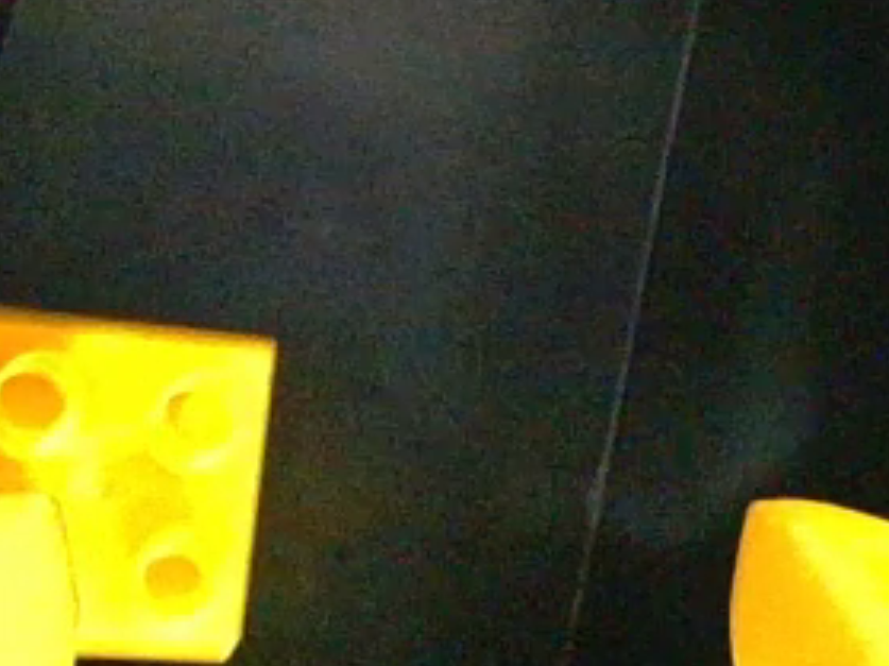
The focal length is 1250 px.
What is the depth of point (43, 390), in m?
0.123
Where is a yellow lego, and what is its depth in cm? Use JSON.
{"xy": [132, 422], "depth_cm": 12.5}
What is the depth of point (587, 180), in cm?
18.6
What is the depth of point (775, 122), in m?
0.166
